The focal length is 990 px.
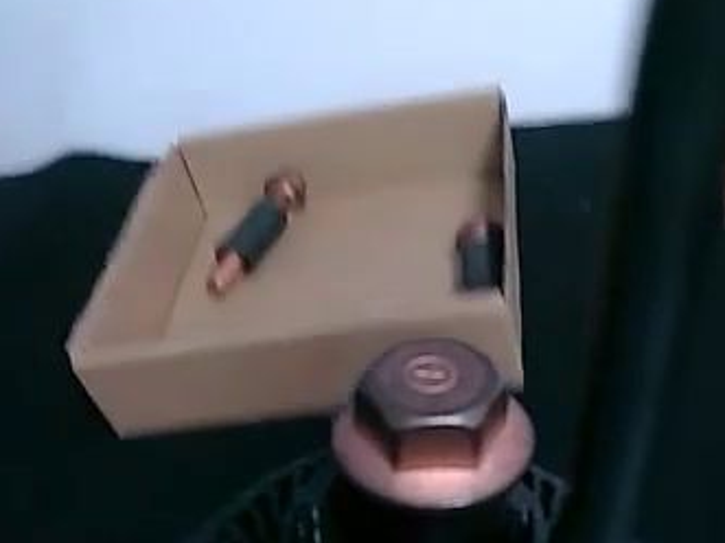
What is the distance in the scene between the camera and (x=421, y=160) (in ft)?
1.406

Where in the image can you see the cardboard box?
(303, 375)

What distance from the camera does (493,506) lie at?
108 millimetres

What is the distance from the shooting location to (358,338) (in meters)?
0.296

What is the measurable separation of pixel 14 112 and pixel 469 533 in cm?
47.4

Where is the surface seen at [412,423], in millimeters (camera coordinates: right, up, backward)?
(5, -16, -105)

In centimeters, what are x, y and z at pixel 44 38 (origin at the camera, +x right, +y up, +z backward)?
(-15.2, 11.2, -50.1)

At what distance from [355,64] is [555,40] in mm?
95

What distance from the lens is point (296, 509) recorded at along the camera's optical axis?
113 millimetres

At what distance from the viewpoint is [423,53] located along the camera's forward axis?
1.543 feet

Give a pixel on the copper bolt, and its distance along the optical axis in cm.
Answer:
[428, 430], 10.5 cm

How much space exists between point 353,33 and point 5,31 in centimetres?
17.0

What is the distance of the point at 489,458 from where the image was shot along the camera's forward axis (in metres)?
0.109

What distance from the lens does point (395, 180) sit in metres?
0.437

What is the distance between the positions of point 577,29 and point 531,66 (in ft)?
0.089

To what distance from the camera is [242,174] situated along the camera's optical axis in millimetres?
440
